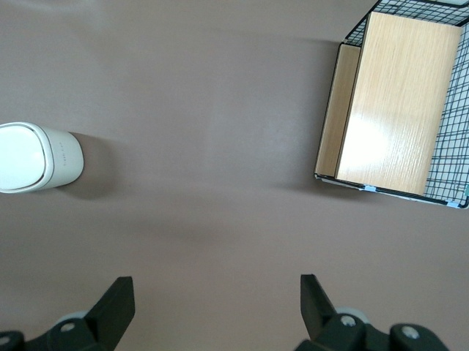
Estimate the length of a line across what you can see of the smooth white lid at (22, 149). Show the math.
True size ≈ 11.2 cm
Edges: (22, 126), (22, 187)
Size in the image = 187 − 126 = 61 px
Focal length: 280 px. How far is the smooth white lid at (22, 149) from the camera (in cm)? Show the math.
Depth = focal length × true size / size in the image = 280 × 11.2 / 61 = 51.4 cm
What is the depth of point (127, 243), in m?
0.66
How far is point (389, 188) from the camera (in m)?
0.48
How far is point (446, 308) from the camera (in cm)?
66.2
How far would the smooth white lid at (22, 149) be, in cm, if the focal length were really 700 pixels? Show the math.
Depth = focal length × true size / size in the image = 700 × 11.2 / 61 = 128.5 cm
